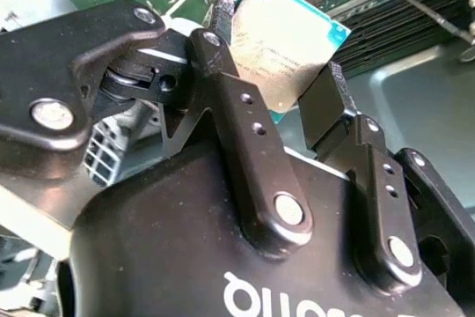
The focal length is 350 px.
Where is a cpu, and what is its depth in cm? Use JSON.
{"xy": [289, 31], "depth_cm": 12.8}
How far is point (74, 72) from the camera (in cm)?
6.8
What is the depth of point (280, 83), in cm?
14.2
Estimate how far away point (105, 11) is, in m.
0.087
